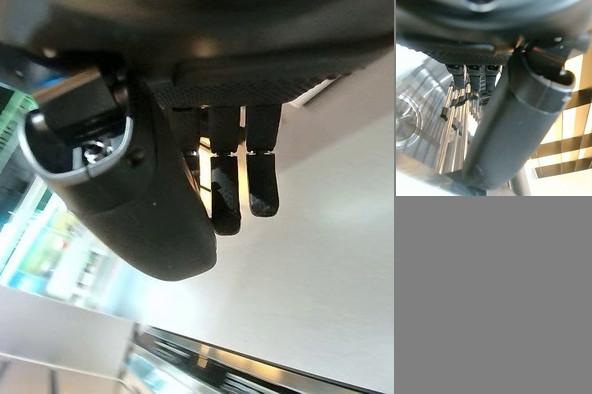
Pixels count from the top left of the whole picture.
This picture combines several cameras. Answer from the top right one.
camera distance: the surface at 524,155 less than the surface at 473,62? Return a boolean.
True
How far into the scene is the surface at 475,178, counting from the camera? In centimetres, please. A rough figure will do. Number only.
8
How far is the surface at 442,54 to the surface at 478,60? In centimetres, please. A rough figure will do. Number only.
2
I wonder if the surface at 478,60 is further away from the camera than the surface at 540,49. Return a boolean.
True
Compute the depth of the surface at 484,174 in camera coordinates. In centimetres, please. A rough figure will do. Number only.
7
